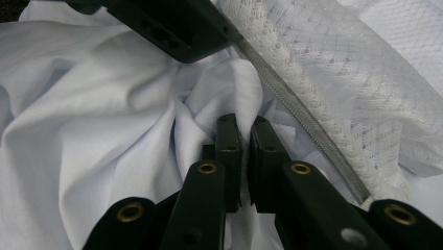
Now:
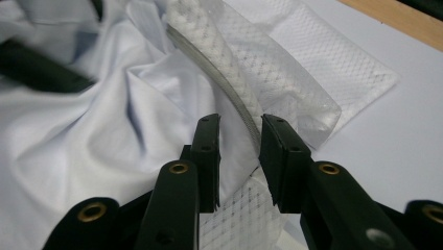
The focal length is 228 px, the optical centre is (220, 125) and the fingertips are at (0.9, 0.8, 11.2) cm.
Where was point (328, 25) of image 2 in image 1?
[437, 9]
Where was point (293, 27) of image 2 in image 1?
[386, 13]
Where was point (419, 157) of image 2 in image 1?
out of view
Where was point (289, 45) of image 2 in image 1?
[383, 35]
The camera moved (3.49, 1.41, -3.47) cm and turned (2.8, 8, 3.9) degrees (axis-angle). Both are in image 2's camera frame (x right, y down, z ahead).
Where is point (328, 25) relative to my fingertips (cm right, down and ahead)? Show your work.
Match in image 1: (437, 9)
Lens distortion: small
With the camera's turn undone = (437, 9) rotated by (-2.8, -8, -3.9) degrees = (373, 23)
Disparity in x = 373 - 328 = 45 px
Pixels from centre = 373 - 220 = 153 px
Depth = (focal length * move right - pixels from centre * move ahead) / disparity = (228 * 3.49 - 153 * (-3.47)) / 45 = (795.72 - (-530.91)) / 45 = 1326.63 / 45 = 29.5 cm
Right of the camera ≈ 14.2 cm
Down from the camera ≈ -13.2 cm
Offset = (right, down, depth) - fingertips = (14.2, -13.2, 29.5) - (0.9, 0.8, 11.2) = (13.3, -14.0, 18.3) cm
Is that point where the fingertips would close? no
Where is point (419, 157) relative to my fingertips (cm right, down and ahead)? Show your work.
Match in image 1: out of view, so can't triangulate
Depth by eye ≈ 23.5 cm
Right of the camera ≈ 20.8 cm
Down from the camera ≈ 3.4 cm
Offset = (right, down, depth) - fingertips = (20.8, 3.4, 23.5) - (0.9, 0.8, 11.2) = (19.9, 2.6, 12.3) cm
Is that point where the fingertips would close? no
